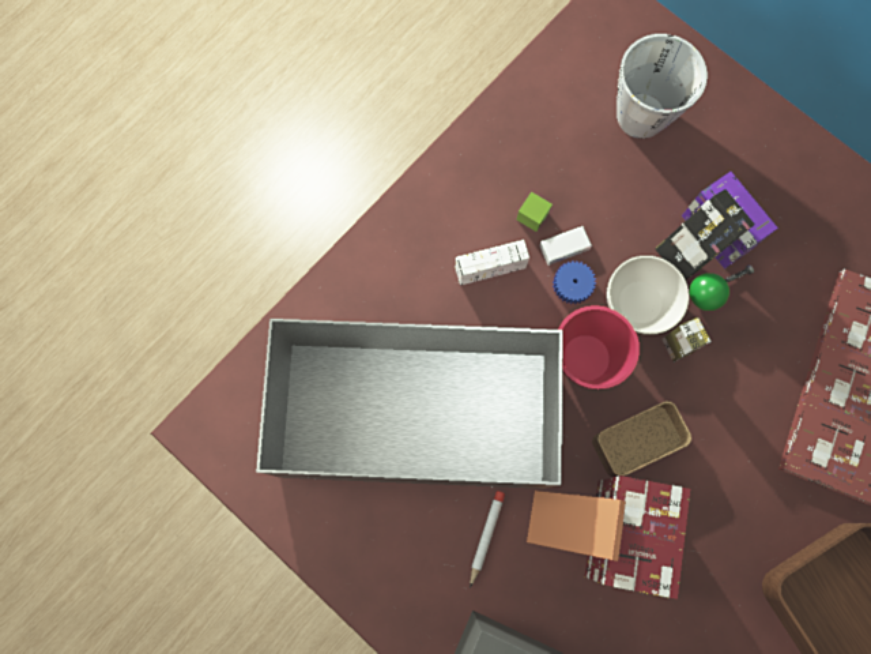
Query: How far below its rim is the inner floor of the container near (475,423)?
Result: About 123 millimeters
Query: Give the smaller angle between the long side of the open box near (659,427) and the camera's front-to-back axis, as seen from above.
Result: About 64°
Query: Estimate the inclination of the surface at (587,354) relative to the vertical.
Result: About 90°
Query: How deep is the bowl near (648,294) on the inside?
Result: About 35 millimeters
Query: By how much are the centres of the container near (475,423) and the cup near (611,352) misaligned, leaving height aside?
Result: About 204 millimeters
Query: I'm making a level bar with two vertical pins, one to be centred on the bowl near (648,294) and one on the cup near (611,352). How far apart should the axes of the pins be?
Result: About 91 millimeters
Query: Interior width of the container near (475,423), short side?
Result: About 145 millimeters
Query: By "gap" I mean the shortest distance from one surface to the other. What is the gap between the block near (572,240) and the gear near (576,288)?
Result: About 9 millimeters
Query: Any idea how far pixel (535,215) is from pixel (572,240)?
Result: About 51 millimeters
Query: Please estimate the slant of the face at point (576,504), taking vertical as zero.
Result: About 28°
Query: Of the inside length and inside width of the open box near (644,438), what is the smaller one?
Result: About 48 millimeters
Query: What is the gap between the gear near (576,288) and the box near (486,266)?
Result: About 34 millimeters
